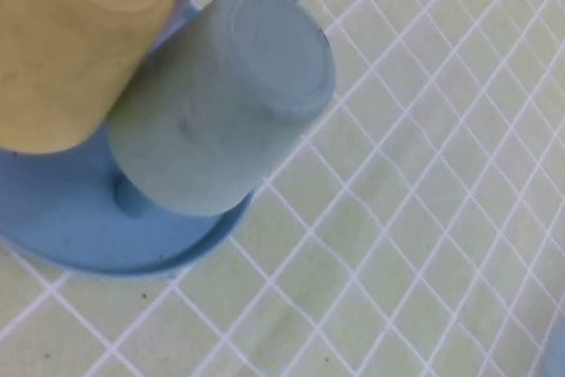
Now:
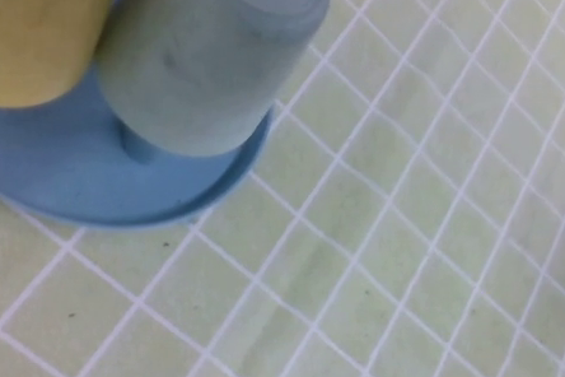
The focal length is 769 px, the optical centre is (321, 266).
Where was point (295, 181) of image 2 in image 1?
[270, 248]
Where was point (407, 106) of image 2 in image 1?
[377, 190]
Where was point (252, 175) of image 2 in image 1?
[231, 239]
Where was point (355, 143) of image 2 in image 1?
[328, 219]
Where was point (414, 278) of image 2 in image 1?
[371, 351]
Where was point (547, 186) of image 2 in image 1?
[497, 278]
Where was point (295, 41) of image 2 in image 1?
[301, 126]
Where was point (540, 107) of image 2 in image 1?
[494, 205]
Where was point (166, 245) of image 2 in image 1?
[144, 296]
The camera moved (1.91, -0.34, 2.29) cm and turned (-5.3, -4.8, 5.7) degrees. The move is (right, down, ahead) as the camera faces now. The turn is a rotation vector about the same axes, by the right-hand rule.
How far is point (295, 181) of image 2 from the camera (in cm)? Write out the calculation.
Match in image 1: (270, 248)
Lens distortion: small
With the camera's turn undone = (270, 248) rotated by (5.3, 4.8, -5.7) degrees = (329, 179)
Shift in x = 329 − 295 = 34 px
Pixels from centre = 329 − 321 = 8 px
Depth = (focal length × move right − pixels from centre × move ahead) ÷ shift = (769 × 1.91 − 8 × 2.29) ÷ 34 = (1468.79 − 18.32) ÷ 34 = 1450.47 ÷ 34 = 42.7 cm
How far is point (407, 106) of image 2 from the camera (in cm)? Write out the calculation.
Match in image 1: (377, 190)
Lens distortion: small
With the camera's turn undone = (377, 190) rotated by (5.3, 4.8, -5.7) degrees = (432, 108)
Shift in x = 432 − 407 = 25 px
Pixels from centre = 432 − 321 = 111 px
Depth = (focal length × move right − pixels from centre × move ahead) ÷ shift = (769 × 1.91 − 111 × 2.29) ÷ 25 = (1468.79 − 254.19) ÷ 25 = 1214.6 ÷ 25 = 48.6 cm
